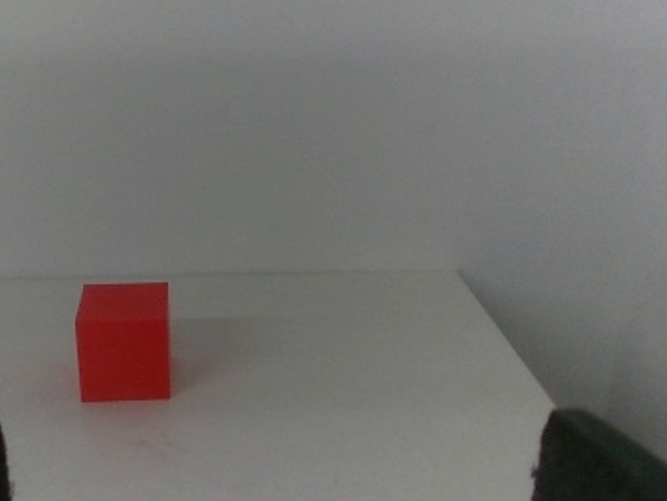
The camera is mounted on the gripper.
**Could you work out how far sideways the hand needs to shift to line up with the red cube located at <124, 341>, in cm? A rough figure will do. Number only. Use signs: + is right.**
-6

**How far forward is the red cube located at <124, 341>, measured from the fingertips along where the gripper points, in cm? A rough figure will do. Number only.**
33

